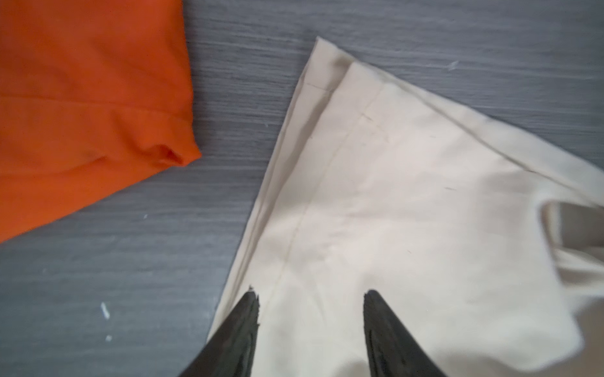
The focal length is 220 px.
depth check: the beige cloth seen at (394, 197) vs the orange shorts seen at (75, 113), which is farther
The beige cloth is further.
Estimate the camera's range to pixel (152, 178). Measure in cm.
Roughly 13.4 cm.
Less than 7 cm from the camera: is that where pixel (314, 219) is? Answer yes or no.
no
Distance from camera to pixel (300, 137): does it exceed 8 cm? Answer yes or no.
yes
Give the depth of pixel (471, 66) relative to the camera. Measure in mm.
143 mm from the camera.
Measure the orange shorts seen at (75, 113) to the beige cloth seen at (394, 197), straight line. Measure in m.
0.173 m
